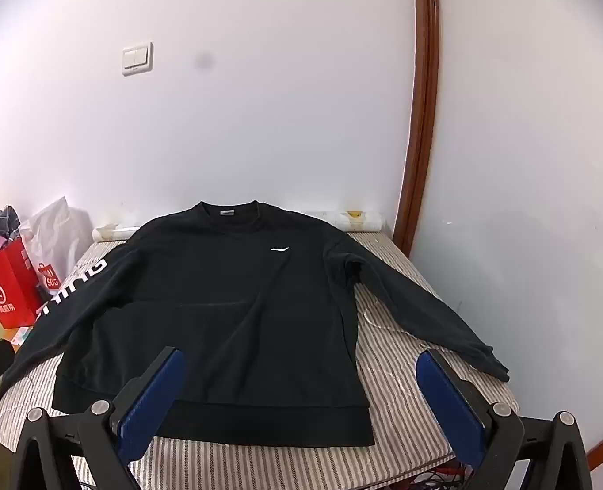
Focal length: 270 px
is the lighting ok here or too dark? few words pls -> Bright and fairly even.
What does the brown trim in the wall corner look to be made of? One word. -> Wood
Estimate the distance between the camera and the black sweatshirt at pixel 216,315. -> Around 447 millimetres.
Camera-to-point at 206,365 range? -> Maybe 351 millimetres.
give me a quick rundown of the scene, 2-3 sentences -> A black long-sleeved sweatshirt is spread out on a surface with a striped cover, against pale walls. Two dark gripper jaws with blue pads reach in from the bottom of the frame. There are red and white bags on the left and a light switch on the wall above.
